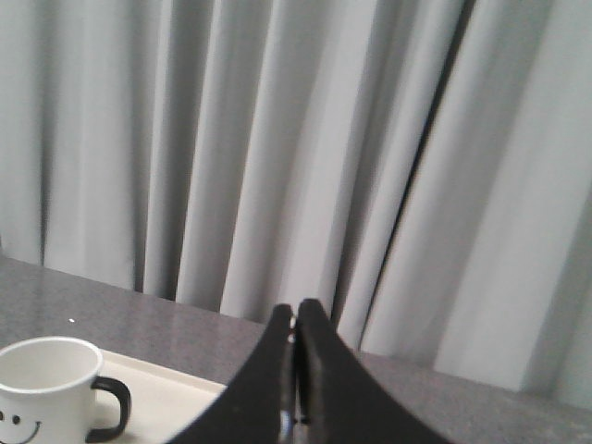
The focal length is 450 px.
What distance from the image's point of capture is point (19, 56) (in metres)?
0.78

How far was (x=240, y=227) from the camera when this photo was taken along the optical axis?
0.73 meters

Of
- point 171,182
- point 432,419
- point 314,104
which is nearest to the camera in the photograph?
point 432,419

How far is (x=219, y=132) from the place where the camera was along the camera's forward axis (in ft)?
2.43

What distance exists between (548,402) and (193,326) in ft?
1.74

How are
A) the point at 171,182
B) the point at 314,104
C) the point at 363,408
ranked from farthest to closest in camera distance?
the point at 171,182
the point at 314,104
the point at 363,408

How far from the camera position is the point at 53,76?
2.616 feet

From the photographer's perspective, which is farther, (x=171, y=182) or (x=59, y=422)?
(x=171, y=182)

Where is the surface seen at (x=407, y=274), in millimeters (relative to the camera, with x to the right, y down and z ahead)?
(170, 93, 677)

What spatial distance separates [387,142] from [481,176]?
14.5cm

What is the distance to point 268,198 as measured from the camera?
0.73 metres

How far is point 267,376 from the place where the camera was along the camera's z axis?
0.08 m

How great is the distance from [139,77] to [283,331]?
0.75 meters

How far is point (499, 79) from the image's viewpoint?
2.078 feet

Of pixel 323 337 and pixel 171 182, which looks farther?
pixel 171 182

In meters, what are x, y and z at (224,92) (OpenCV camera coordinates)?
(-0.110, -0.190, 0.727)

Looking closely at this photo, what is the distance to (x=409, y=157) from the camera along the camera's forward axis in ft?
2.14

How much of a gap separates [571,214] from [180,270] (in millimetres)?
596

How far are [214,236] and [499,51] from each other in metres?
0.52

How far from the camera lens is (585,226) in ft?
2.01

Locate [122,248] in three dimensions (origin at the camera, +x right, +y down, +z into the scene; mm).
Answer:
(-299, 65, 802)

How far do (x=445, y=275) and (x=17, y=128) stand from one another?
76.4 centimetres

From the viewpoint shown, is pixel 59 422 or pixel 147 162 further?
pixel 147 162
